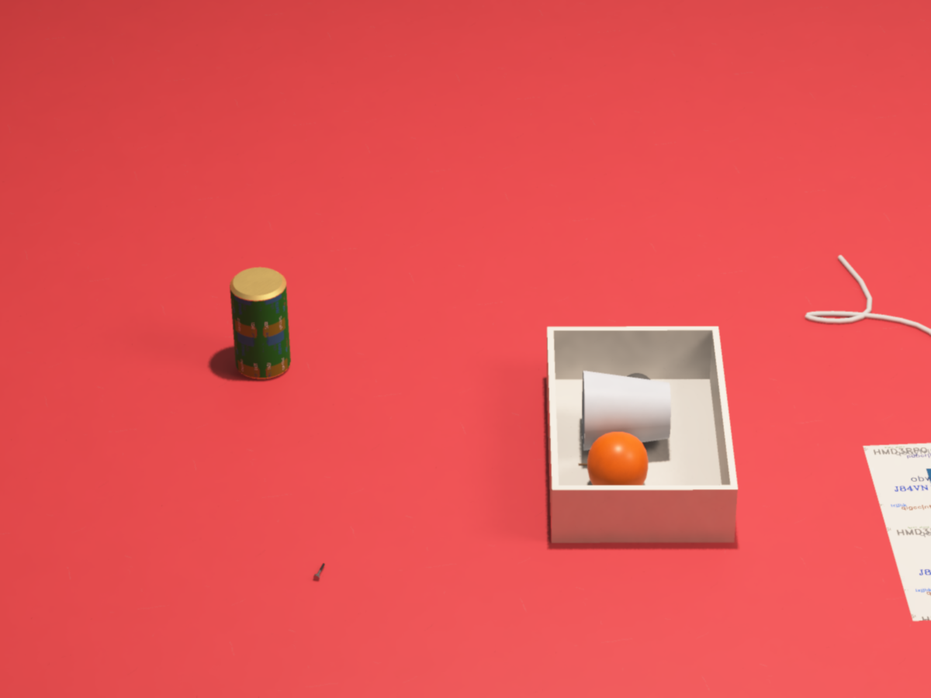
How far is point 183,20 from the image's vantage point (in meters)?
3.823

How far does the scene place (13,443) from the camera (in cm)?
302.7

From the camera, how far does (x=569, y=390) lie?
3094 millimetres

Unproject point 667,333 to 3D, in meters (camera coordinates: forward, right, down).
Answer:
(3.071, 0.236, -0.018)

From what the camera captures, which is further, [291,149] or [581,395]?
[291,149]

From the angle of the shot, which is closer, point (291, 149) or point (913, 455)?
point (913, 455)

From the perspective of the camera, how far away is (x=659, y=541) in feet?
9.434

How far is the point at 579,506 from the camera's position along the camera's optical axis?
2846 mm

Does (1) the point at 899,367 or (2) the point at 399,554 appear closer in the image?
(2) the point at 399,554

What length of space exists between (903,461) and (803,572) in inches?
9.16

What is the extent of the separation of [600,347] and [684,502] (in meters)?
0.304

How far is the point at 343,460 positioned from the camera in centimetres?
299.7

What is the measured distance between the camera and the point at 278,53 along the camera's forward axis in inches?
147.42

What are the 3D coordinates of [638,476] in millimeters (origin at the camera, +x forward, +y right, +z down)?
(2897, 191, 141)

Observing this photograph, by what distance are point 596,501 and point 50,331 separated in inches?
30.12

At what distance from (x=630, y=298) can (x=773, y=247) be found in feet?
0.716

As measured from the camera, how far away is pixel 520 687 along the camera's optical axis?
8.840 feet
